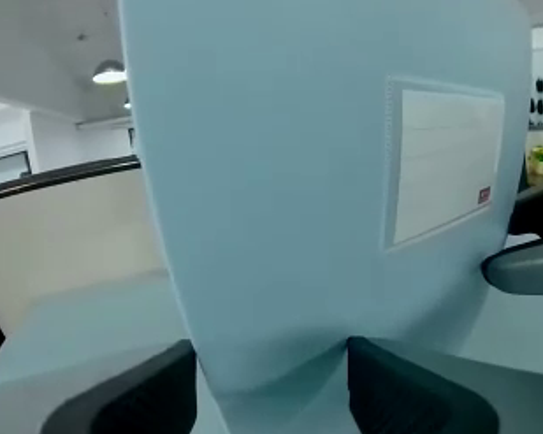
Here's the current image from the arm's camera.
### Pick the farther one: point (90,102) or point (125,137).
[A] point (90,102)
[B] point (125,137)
B

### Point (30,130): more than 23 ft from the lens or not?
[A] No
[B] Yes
A

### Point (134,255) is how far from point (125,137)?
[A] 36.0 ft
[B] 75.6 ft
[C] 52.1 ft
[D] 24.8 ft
D

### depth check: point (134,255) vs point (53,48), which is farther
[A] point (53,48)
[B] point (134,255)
A

